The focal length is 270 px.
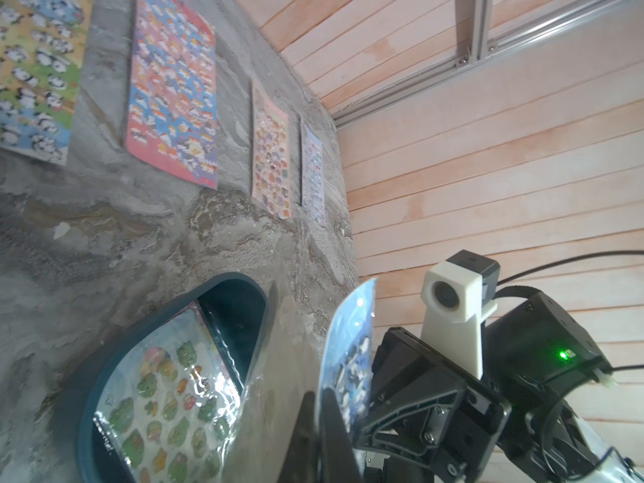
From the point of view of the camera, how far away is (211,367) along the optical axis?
244 millimetres

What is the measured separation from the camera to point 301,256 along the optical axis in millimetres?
464

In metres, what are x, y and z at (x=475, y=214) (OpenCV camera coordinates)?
(0.375, -0.062, 0.670)

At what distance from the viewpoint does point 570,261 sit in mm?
590

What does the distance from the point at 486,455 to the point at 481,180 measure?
0.620m

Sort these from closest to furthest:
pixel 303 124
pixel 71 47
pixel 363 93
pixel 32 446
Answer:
pixel 32 446, pixel 71 47, pixel 303 124, pixel 363 93

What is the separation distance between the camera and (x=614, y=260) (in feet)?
1.842

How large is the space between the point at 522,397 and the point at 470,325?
0.364ft

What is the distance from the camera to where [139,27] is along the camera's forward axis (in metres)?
0.261

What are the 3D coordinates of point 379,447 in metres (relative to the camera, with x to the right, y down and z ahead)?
(0.037, 0.124, 0.171)

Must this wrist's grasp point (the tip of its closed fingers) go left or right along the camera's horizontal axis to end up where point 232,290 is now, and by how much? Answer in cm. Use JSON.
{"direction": "left", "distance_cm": 8.2}

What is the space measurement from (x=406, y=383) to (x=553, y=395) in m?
0.138

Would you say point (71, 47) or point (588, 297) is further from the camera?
point (588, 297)

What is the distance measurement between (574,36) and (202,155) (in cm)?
81.6

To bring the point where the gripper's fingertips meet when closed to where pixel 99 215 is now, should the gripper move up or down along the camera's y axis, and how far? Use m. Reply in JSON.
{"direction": "up", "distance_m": 0.071}

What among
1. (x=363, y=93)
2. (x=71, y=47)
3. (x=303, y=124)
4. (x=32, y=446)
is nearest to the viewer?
(x=32, y=446)

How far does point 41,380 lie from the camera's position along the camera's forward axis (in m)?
0.161

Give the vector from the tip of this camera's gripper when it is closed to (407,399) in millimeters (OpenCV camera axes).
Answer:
(57, 44, 82)

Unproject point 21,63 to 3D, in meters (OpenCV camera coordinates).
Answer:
(-0.202, -0.112, 0.181)

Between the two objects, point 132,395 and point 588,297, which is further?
point 588,297

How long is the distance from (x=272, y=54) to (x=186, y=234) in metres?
0.395

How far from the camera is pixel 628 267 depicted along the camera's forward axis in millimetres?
551

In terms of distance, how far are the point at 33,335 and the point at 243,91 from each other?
36.1 centimetres

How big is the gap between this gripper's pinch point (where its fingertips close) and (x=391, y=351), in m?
0.145

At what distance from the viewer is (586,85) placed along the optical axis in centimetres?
59.3

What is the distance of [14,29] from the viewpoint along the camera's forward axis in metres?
0.182

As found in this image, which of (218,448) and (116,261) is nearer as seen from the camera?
(116,261)
